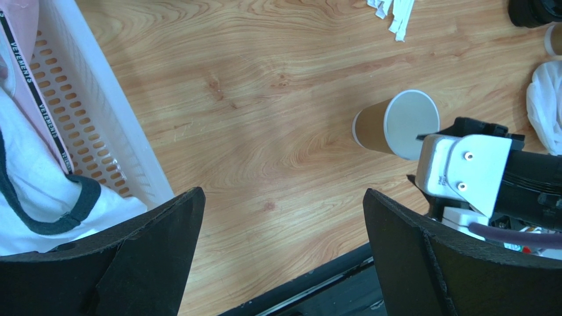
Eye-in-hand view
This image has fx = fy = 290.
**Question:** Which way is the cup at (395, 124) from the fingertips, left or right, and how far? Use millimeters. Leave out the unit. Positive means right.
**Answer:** 143

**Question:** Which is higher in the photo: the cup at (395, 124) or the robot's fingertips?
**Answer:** the cup at (395, 124)

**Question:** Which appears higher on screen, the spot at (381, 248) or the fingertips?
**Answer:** the fingertips

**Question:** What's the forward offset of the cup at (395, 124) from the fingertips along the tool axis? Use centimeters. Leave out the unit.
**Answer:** 19.2

